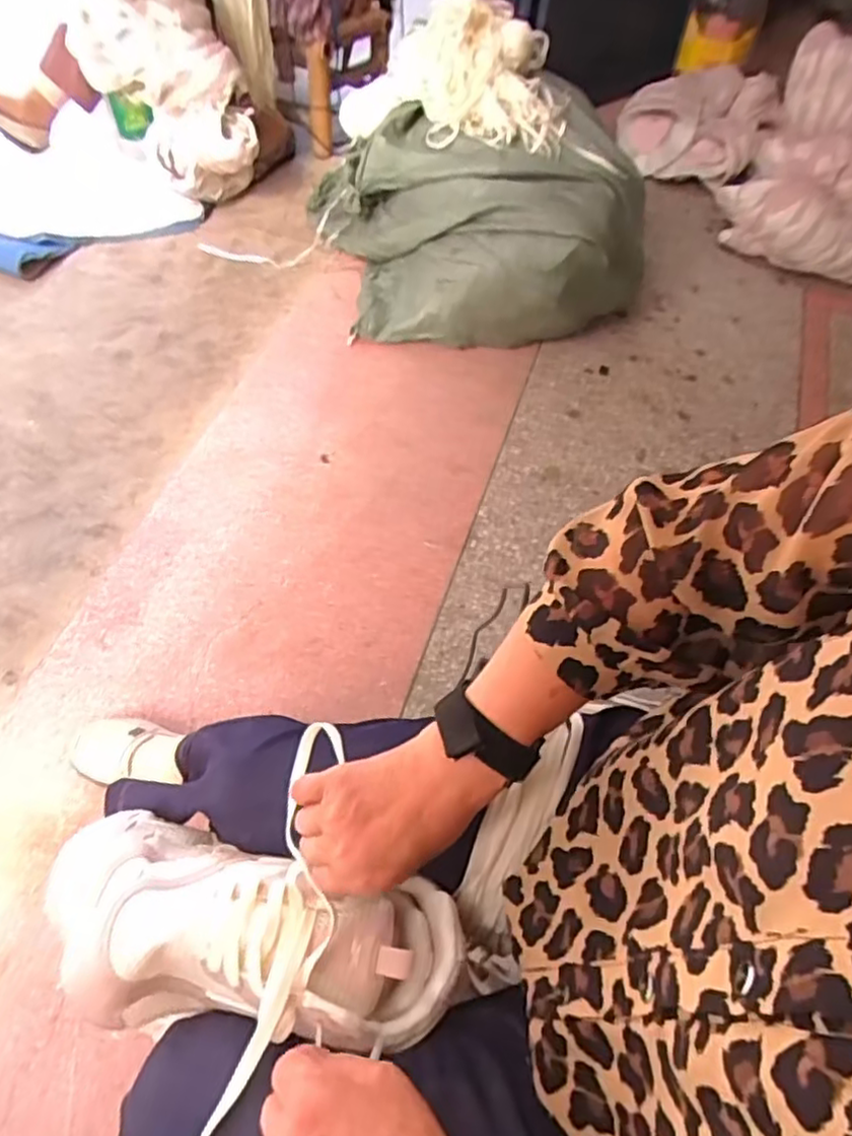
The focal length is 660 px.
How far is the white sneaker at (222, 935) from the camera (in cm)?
43.3
